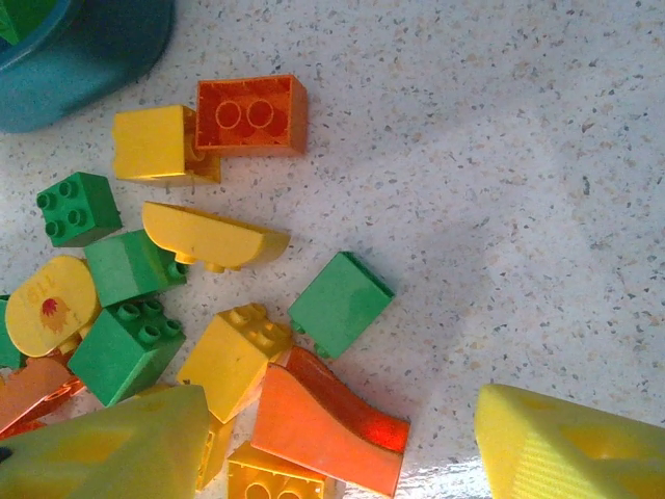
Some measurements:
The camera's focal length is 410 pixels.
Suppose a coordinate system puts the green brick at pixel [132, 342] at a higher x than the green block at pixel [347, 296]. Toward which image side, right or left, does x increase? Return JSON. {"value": "left"}
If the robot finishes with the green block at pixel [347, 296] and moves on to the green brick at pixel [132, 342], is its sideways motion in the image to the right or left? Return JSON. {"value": "left"}
